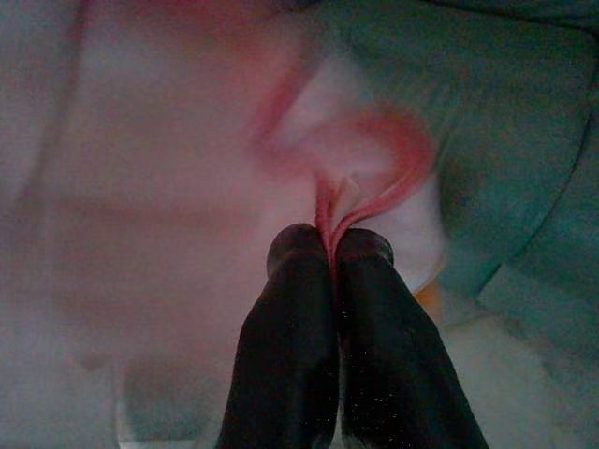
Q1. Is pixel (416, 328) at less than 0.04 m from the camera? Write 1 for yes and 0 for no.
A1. 0

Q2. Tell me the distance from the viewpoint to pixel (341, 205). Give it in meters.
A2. roughly 0.093 m

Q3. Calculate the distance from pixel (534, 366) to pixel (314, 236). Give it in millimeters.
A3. roughly 782 mm

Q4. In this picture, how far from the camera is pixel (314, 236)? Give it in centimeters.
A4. roughly 8.2 cm

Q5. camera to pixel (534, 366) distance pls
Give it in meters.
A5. roughly 0.689 m

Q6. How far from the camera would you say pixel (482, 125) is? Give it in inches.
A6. roughly 18.5 in

